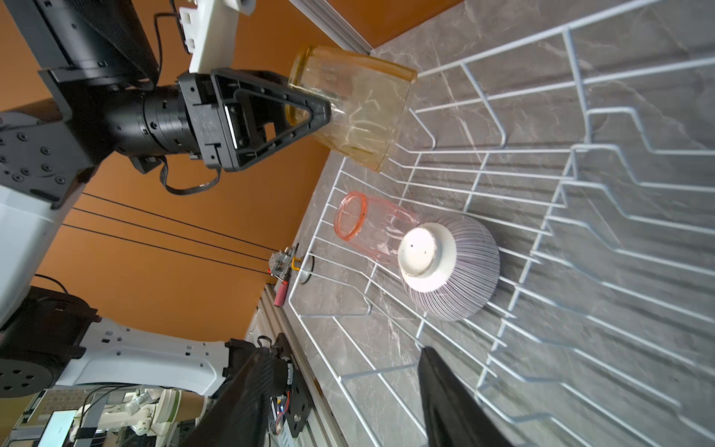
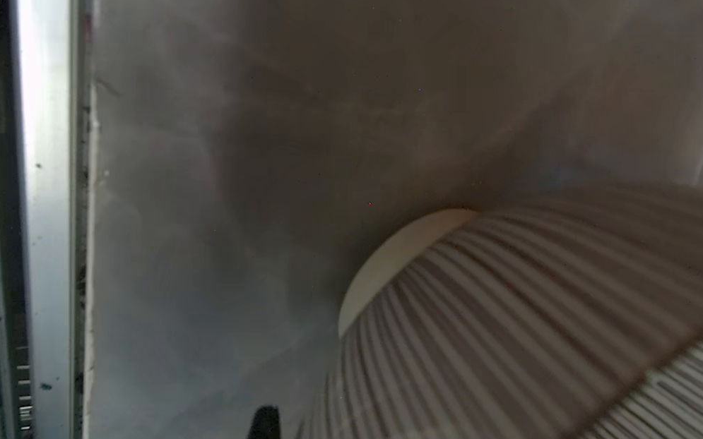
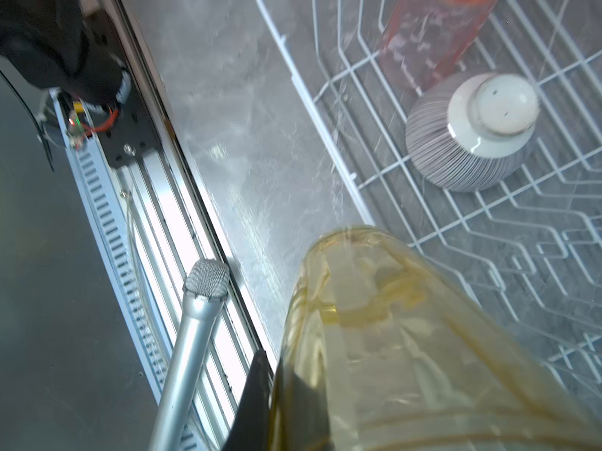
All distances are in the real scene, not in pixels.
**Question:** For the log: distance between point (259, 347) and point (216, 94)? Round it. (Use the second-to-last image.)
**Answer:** approximately 7cm

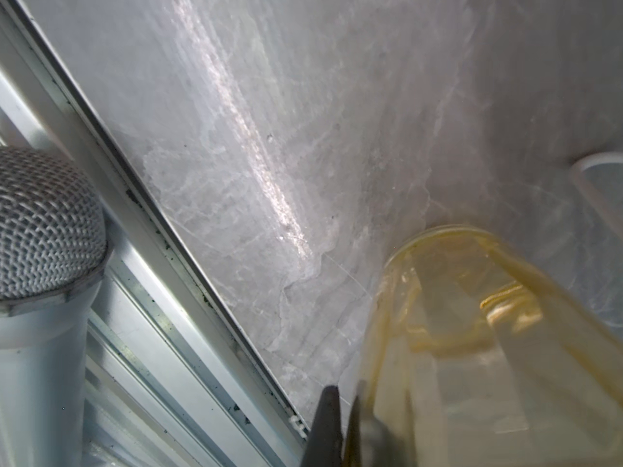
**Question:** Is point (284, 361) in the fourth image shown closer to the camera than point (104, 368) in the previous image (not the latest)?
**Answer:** yep

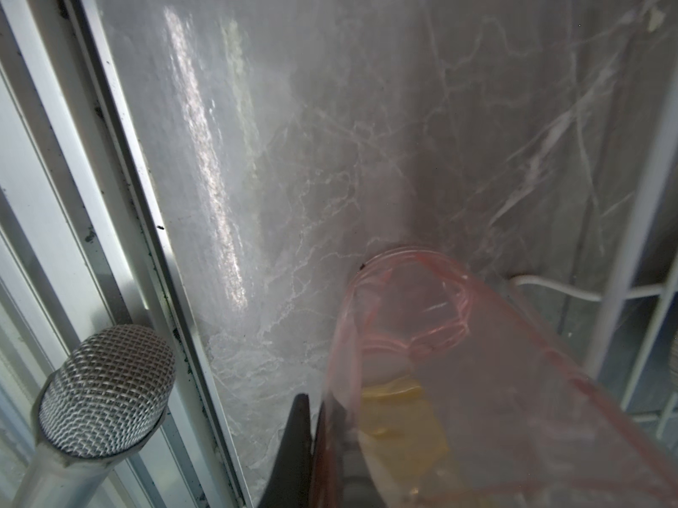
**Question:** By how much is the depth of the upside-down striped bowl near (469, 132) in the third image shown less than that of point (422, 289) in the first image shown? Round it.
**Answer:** 3cm

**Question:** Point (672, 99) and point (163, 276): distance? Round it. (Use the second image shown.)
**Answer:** approximately 13cm

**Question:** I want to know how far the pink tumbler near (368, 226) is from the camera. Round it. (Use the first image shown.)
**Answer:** approximately 31cm

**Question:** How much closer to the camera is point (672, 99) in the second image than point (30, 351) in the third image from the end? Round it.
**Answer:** 18cm

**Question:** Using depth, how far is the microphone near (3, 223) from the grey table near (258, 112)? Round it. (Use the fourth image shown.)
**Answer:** approximately 8cm

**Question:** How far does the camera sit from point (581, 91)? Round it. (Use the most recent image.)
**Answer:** approximately 11cm

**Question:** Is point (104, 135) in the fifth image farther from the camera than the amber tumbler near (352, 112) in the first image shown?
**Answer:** nope

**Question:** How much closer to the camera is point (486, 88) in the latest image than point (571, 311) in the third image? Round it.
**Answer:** 18cm

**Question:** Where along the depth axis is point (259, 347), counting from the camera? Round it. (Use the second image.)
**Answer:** approximately 12cm

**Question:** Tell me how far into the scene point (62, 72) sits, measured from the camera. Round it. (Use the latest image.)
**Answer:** approximately 10cm

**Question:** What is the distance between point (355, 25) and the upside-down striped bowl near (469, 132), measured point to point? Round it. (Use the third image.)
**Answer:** approximately 19cm

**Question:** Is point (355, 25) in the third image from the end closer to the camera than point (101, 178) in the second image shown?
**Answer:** nope

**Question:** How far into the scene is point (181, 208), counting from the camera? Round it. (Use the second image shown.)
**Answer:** approximately 9cm

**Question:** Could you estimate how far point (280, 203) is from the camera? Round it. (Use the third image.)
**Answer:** approximately 30cm

